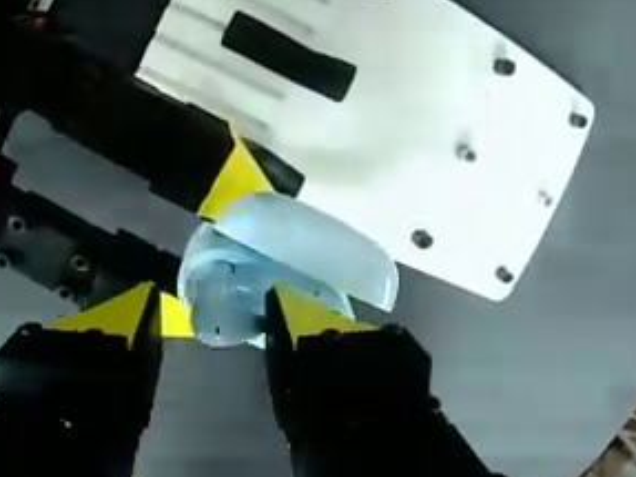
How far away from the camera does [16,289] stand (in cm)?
26.9

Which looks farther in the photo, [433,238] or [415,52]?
[433,238]

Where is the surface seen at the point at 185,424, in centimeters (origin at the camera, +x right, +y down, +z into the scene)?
(-9.3, 14.8, 33.4)

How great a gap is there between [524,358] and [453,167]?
20.4cm

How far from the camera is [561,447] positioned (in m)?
0.47

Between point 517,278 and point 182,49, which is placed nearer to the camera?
point 182,49

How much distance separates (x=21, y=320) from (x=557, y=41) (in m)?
0.42

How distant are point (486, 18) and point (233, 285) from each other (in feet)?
0.81

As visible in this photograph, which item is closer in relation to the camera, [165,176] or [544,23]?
[165,176]

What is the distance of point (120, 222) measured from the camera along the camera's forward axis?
266mm

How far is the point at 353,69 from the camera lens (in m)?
0.22

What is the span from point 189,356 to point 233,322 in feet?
0.68

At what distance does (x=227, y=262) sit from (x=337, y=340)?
3.8cm

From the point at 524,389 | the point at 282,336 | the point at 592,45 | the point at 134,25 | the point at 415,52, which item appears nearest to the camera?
the point at 282,336

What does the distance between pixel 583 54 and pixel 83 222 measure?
1.119 ft

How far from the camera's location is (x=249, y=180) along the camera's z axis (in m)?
0.11

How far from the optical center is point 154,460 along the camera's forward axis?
34.6cm

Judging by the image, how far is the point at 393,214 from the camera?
29.2 cm

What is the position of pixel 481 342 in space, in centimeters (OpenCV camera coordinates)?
(13.3, 8.9, 35.9)

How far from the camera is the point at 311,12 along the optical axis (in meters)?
0.24

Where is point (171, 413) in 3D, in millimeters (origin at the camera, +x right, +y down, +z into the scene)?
(-102, 137, 328)

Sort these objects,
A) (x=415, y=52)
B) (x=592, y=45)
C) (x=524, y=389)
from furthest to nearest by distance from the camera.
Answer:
(x=524, y=389), (x=592, y=45), (x=415, y=52)

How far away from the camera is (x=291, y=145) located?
0.862ft
